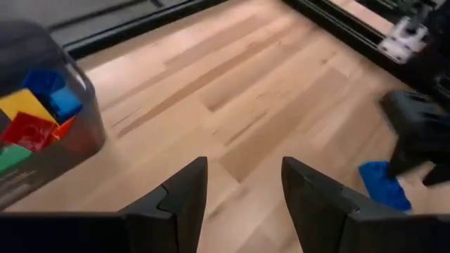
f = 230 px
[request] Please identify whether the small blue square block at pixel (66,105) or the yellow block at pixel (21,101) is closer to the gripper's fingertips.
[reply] the small blue square block
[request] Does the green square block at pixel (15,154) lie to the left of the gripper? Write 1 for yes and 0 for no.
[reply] 1
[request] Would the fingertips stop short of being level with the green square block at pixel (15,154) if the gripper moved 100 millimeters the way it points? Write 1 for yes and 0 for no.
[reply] 0
